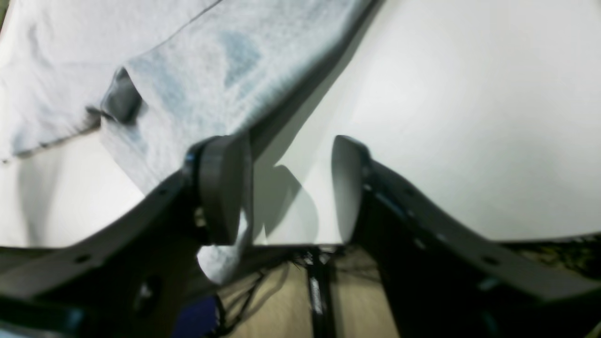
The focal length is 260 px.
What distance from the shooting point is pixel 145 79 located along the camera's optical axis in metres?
0.177

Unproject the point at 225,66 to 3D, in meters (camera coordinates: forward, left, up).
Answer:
(0.146, 0.043, 0.059)

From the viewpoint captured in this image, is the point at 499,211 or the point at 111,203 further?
the point at 111,203

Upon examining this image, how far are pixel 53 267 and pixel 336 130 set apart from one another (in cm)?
10.6

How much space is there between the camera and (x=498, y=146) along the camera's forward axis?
0.096m

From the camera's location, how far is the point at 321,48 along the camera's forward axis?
124 mm

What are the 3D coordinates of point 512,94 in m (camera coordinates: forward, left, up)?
(0.095, -0.079, 0.028)

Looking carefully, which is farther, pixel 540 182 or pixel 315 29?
pixel 315 29

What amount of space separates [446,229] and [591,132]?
0.243 ft

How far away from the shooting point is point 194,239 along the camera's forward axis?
86 mm

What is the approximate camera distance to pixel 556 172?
0.089 meters

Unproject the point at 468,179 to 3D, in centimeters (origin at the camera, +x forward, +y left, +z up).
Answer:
(9.9, -6.5, -0.4)

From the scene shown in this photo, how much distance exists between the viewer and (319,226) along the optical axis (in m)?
0.127

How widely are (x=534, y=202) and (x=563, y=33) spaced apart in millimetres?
61

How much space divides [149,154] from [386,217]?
0.587 feet

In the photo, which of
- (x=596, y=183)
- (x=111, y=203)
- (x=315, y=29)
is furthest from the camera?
(x=111, y=203)

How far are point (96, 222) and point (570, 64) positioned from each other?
30.6 cm

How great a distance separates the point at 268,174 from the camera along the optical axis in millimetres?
140

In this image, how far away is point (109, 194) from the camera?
210 millimetres

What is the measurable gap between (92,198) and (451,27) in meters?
0.281

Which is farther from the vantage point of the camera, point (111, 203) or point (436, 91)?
point (111, 203)

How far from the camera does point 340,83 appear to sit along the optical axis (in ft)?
0.406

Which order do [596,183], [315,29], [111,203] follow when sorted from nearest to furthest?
[596,183], [315,29], [111,203]
